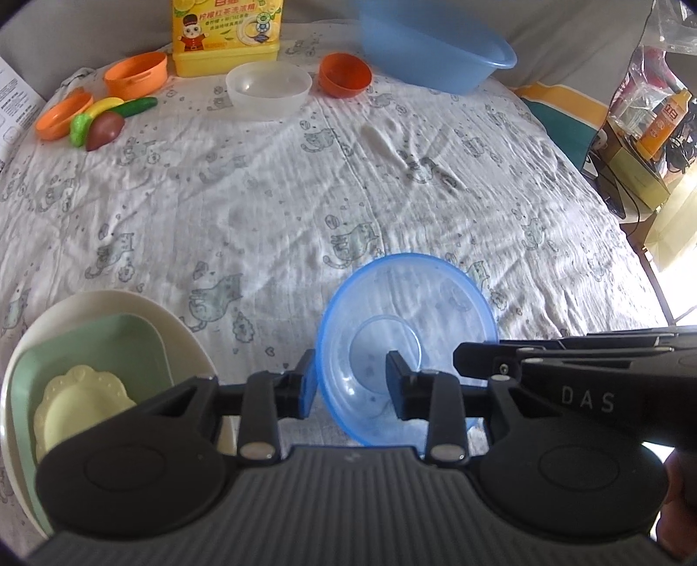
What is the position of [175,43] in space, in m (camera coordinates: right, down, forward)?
(-0.228, -0.307, 0.289)

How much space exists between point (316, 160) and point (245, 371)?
197 millimetres

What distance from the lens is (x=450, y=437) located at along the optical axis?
0.066 m

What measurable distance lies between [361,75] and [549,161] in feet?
0.953

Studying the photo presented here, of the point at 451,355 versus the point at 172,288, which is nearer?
the point at 451,355

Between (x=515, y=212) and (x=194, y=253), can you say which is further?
(x=515, y=212)

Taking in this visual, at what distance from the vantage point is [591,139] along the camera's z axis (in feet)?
1.443

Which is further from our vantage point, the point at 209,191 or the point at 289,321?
the point at 209,191

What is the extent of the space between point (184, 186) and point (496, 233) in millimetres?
282

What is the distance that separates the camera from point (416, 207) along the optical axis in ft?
0.910

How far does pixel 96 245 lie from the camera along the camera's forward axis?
0.199 meters

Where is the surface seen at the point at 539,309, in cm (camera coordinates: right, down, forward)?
(16.2, 2.5, 24.4)

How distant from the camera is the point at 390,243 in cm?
25.0

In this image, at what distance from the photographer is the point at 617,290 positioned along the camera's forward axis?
286 millimetres

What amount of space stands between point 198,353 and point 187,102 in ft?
0.998

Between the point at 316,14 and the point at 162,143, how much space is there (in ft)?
1.229

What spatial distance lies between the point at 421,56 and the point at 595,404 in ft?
1.409

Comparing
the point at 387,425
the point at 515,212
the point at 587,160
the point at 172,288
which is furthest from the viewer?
the point at 587,160

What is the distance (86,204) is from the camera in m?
0.214

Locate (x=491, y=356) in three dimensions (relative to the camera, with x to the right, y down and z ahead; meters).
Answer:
(0.068, 0.038, 0.145)

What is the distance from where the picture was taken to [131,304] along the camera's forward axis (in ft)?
0.550

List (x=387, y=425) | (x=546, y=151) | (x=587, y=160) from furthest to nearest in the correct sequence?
(x=587, y=160)
(x=546, y=151)
(x=387, y=425)

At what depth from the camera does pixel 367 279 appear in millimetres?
160
